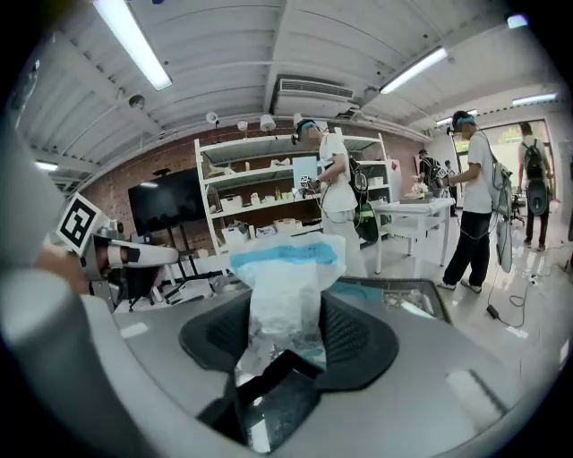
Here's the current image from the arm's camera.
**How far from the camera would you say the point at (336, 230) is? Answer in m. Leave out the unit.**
1.09

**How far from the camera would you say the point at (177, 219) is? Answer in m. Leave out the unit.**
1.54

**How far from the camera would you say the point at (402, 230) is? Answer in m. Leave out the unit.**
1.09

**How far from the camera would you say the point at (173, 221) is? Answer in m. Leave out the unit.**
1.53

